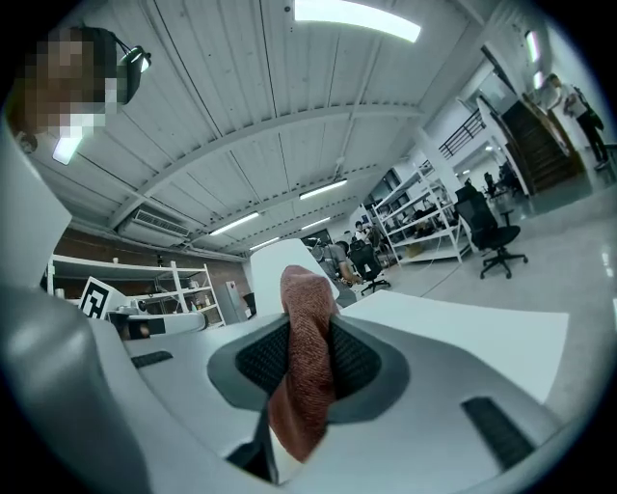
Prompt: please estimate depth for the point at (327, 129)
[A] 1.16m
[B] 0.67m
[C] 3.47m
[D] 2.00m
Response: [D] 2.00m

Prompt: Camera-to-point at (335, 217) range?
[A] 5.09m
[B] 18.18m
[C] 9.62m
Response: [A] 5.09m

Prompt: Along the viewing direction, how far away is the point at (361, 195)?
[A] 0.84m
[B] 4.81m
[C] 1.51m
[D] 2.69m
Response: [B] 4.81m

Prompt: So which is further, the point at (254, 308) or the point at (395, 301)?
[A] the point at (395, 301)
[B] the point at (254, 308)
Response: [B] the point at (254, 308)

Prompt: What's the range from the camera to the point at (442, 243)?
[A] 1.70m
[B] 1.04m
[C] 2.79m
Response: [C] 2.79m

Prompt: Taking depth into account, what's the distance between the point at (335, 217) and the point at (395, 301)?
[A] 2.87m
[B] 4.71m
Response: [B] 4.71m

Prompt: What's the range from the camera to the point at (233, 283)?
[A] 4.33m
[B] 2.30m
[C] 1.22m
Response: [A] 4.33m

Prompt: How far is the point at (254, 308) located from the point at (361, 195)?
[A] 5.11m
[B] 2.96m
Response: [A] 5.11m

